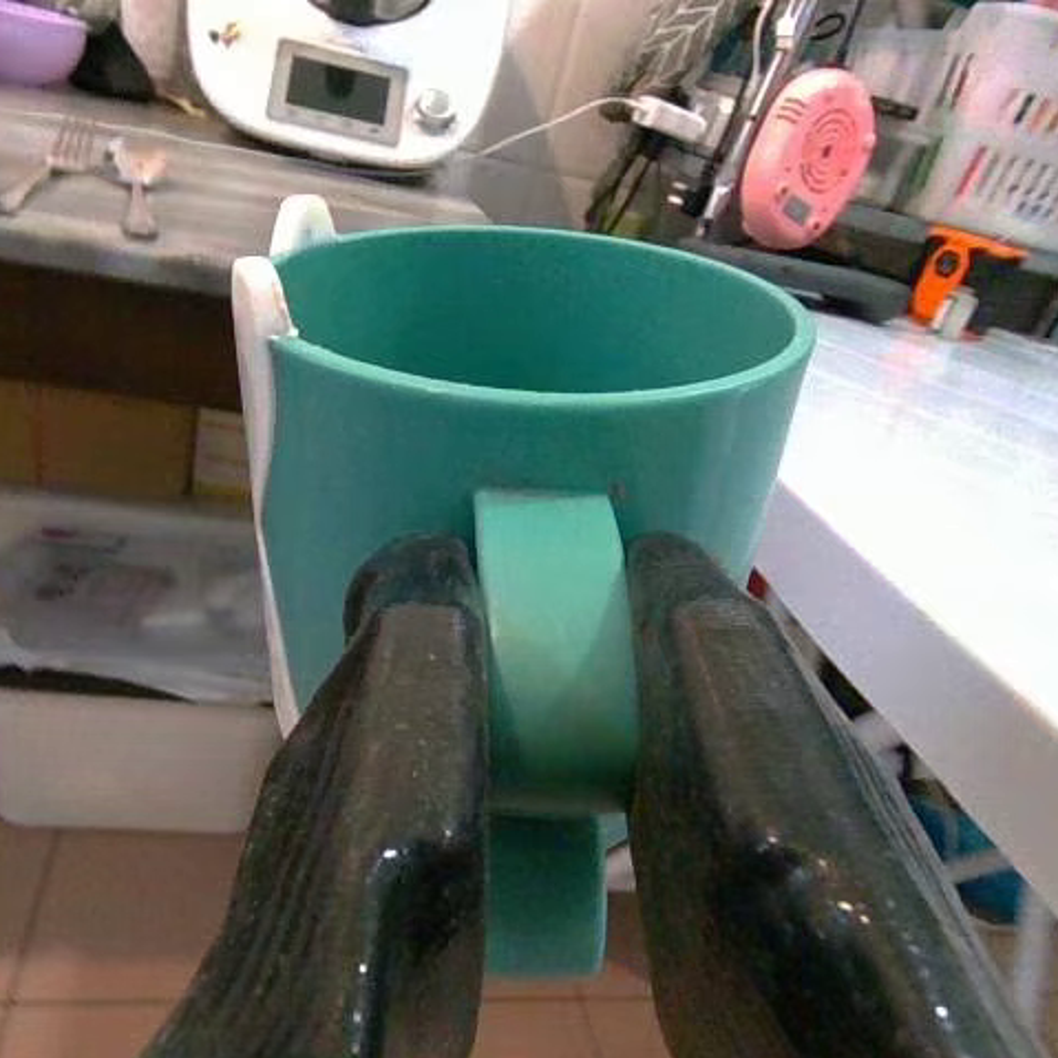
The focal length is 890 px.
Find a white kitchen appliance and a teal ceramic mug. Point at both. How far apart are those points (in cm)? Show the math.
White kitchen appliance: pixel (367, 82), depth ~ 81.8 cm
Teal ceramic mug: pixel (540, 407), depth ~ 8.9 cm
Gap in the image plane ~ 40.1 cm
Depth gap = 81.8 - 8.9 = 72.9 cm
Straight-line distance = sqrt(gap in the image plane**2 + depth gap**2) = sqrt(40.1**2 + 72.9**2) = 83.2 cm
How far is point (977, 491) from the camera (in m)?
0.415
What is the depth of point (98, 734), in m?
0.914
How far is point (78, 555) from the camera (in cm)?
95.5
